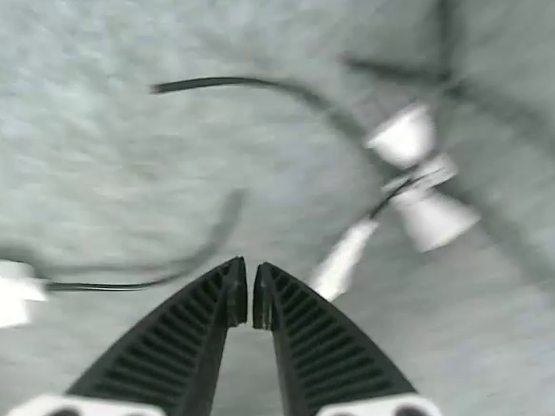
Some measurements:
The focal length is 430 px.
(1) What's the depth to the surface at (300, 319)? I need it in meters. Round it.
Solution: That's 0.11 meters.
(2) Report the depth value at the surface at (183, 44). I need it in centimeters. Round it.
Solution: Close to 19 centimeters.
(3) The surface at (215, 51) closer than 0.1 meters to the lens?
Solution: No.
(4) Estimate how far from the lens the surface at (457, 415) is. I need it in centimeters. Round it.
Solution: Its depth is about 27 centimeters.
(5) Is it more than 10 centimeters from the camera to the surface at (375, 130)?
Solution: Yes.
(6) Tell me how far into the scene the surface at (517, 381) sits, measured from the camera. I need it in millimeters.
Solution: It's 257 millimeters away.
